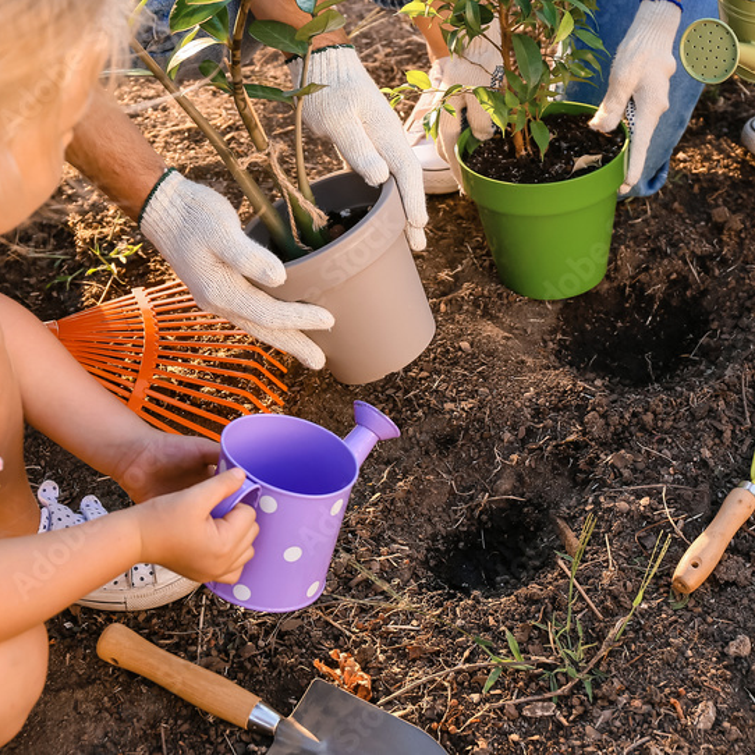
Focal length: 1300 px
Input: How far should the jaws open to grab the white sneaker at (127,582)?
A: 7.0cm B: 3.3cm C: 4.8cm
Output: A
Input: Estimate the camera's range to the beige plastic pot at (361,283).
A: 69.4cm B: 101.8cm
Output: B
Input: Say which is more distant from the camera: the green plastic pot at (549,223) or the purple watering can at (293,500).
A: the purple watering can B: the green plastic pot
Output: B
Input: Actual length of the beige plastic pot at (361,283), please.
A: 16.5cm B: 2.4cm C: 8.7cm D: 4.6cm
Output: A
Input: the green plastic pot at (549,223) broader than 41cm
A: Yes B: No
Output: B
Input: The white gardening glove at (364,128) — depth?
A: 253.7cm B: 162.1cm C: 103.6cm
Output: C
